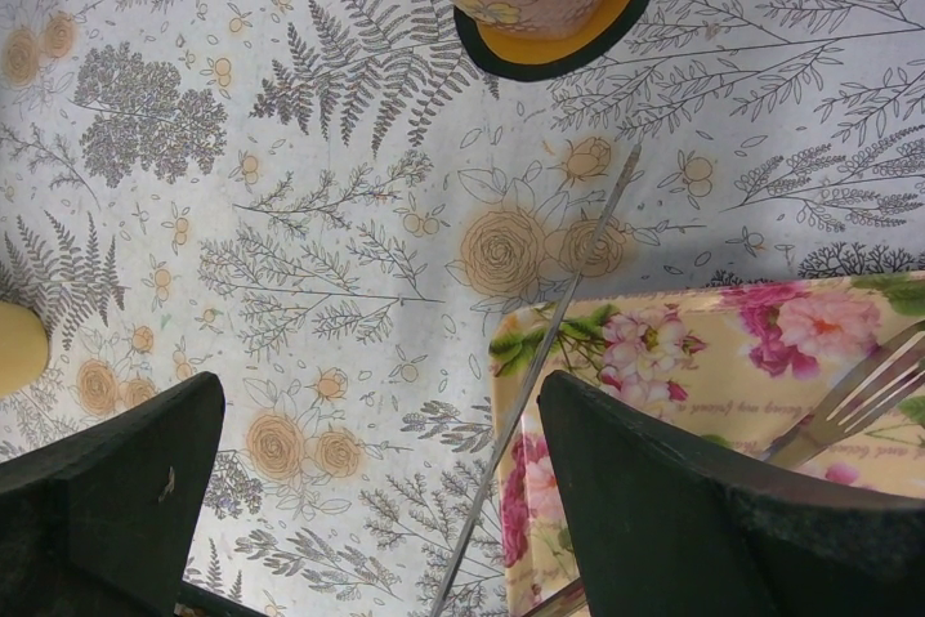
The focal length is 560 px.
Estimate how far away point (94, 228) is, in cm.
37.2
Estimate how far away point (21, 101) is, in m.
0.391
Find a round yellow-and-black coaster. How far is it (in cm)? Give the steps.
Position in the image: (513, 57)
Opposite edges: (465, 46), (623, 36)
Size in pixels = sqrt((623 - 465)**2 + (46 - 36)**2) = 158 px
Physical size ~ 7.0 cm
Distance = focal length * physical size / size in pixels = 560 * 7.0 / 158 = 24.8 cm
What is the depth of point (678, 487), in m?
0.079
